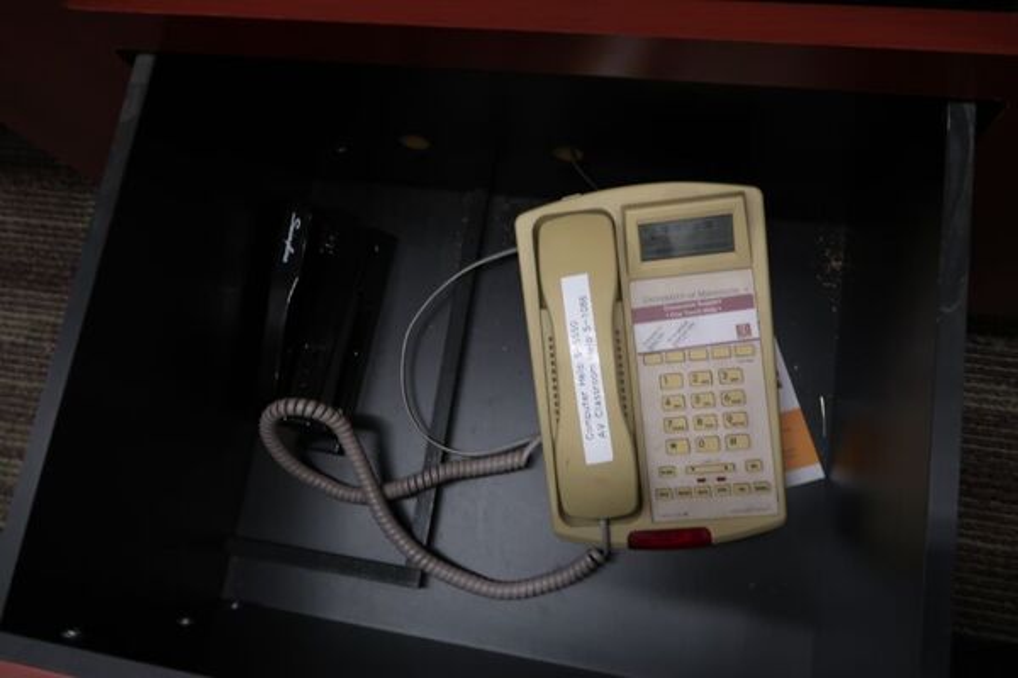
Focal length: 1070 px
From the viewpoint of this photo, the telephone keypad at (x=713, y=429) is 665mm away.
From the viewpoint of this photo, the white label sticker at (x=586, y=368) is 665mm away.
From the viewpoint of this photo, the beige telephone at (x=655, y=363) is 671mm away.
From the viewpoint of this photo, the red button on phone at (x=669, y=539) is 668mm away.
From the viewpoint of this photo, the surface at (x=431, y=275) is 850mm away.
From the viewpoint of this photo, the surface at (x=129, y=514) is 689mm away.
